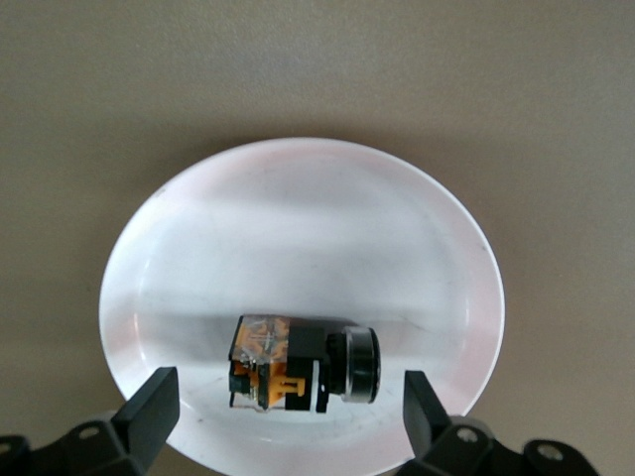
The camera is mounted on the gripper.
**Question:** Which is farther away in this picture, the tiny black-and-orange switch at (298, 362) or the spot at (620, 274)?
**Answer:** It's the spot at (620, 274).

